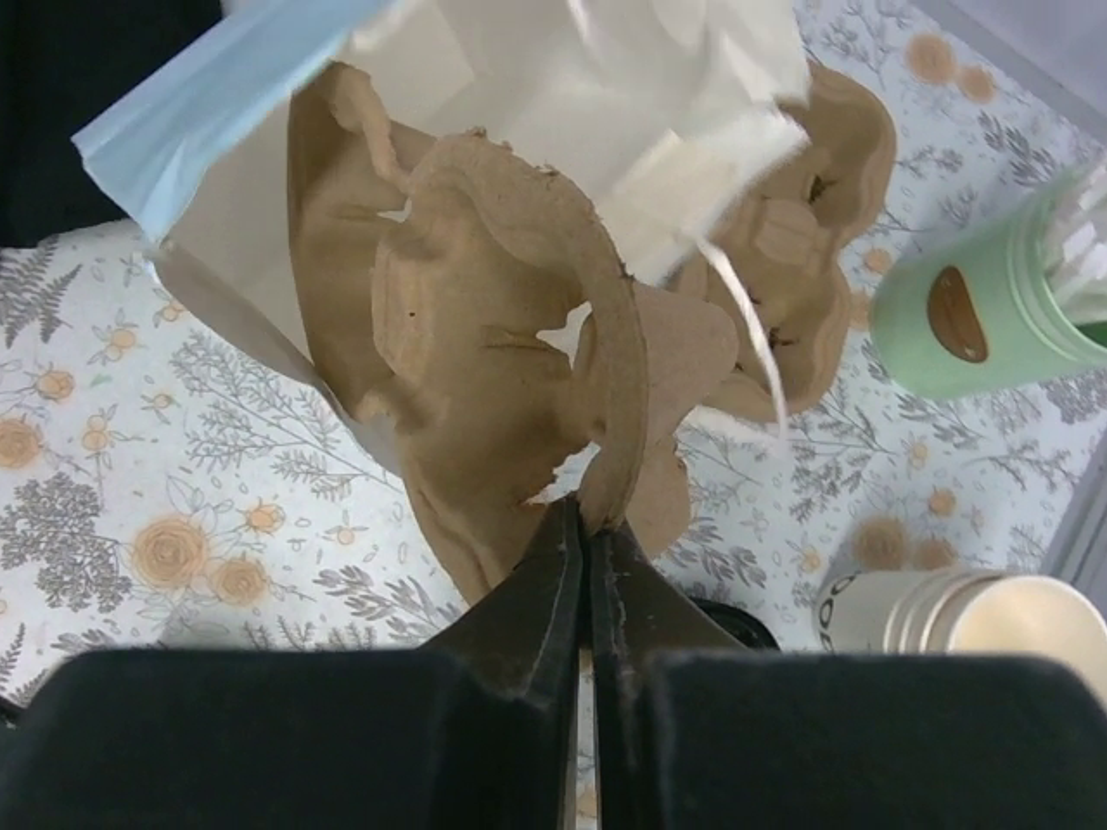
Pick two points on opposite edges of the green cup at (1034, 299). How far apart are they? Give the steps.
Physical size ≈ 9.4 cm
Edges: (1016, 209), (1051, 377)
Size in the image = √((1051 - 1016)² + (377 - 209)²) = 172 px
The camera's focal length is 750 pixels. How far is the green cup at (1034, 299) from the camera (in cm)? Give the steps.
Distance from the camera = focal length × physical size / size in the image = 750 × 9.4 / 172 = 41.0 cm
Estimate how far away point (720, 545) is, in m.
0.48
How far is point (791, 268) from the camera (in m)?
0.44
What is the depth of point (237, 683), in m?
0.03
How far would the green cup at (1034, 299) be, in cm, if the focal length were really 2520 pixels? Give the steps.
Distance from the camera = focal length × physical size / size in the image = 2520 × 9.4 / 172 = 137.7 cm
